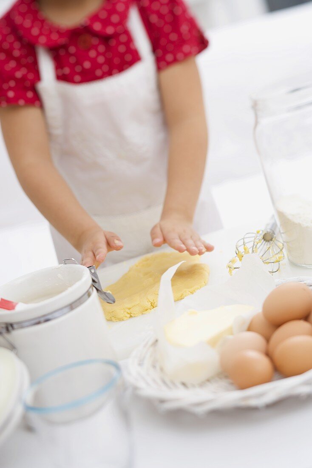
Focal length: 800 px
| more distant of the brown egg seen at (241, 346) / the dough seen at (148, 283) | dough |
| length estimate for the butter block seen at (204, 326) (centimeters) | 10 |
